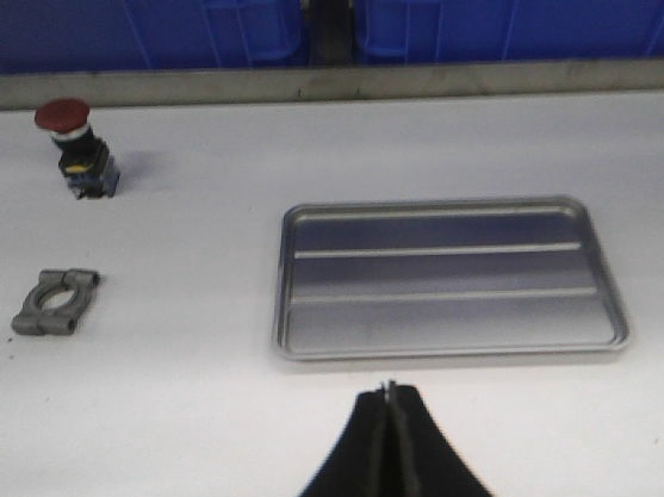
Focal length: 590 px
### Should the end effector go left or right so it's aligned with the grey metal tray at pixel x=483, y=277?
For the grey metal tray at pixel x=483, y=277, it's right.

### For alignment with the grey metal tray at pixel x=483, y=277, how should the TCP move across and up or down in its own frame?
To line the gripper up with the grey metal tray at pixel x=483, y=277 in its own frame, it should move 71 mm to the right and 81 mm down.

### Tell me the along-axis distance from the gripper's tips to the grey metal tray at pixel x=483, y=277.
That'd be 299 mm.

